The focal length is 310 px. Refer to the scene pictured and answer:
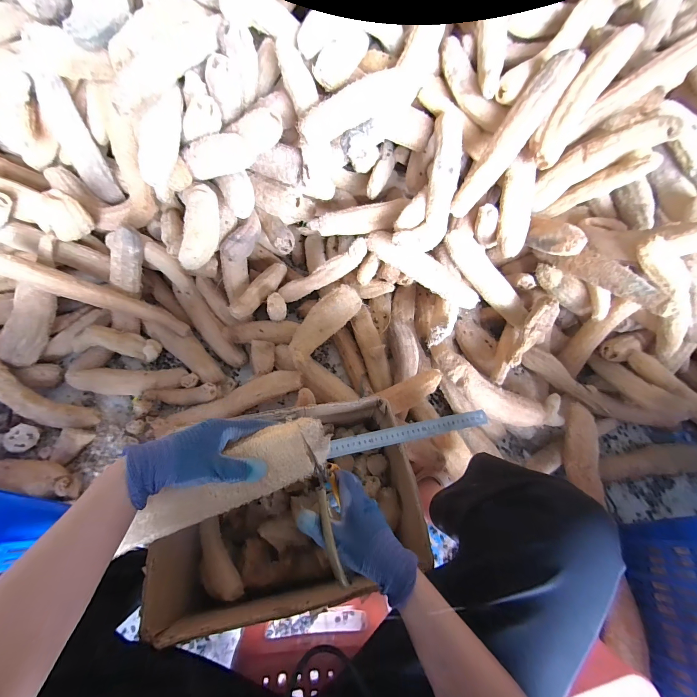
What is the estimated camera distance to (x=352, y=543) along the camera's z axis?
0.328 meters

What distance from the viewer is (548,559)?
32.9 centimetres

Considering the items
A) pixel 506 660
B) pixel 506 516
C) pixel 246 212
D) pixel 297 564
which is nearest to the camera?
pixel 506 660

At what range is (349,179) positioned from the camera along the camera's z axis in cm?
102.8

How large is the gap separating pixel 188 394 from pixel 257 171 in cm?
65.7

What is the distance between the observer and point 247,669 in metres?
0.449

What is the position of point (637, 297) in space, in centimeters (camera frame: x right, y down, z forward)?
(66.9, -11.8, 71.0)

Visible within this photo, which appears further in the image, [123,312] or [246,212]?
[123,312]

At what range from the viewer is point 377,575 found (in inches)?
12.51

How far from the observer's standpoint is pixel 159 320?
34.14 inches

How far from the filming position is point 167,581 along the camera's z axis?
1.512 ft

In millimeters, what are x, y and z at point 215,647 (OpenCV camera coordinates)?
(-275, 618, 635)

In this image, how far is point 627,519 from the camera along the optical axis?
0.801 m

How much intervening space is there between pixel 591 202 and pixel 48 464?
1627 millimetres

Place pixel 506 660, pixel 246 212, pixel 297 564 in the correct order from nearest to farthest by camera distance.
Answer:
pixel 506 660 < pixel 297 564 < pixel 246 212

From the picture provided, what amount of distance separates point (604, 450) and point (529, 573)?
2.541ft

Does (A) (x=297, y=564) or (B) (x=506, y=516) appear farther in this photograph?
(A) (x=297, y=564)

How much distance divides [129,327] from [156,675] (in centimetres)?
77.5

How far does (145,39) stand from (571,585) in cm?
115.8

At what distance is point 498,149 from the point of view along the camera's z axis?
2.391 ft

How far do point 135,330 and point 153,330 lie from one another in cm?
4.9

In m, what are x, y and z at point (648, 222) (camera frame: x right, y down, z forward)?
(0.828, -0.348, 0.847)

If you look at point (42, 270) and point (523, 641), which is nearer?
point (523, 641)
